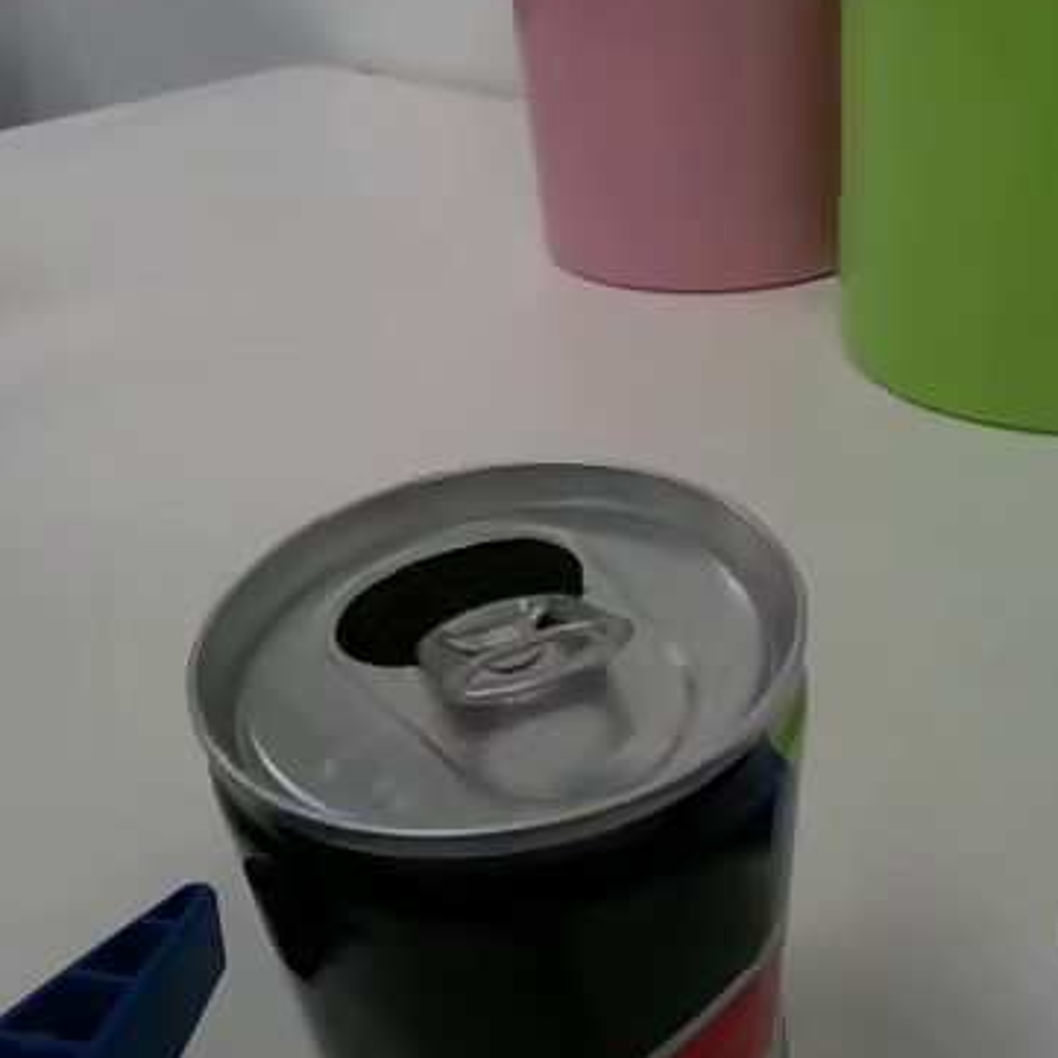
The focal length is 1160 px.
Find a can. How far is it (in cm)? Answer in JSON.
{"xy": [523, 827], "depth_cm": 8.1}
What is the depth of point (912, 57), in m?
0.299
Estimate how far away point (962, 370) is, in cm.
33.1
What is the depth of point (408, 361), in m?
0.401
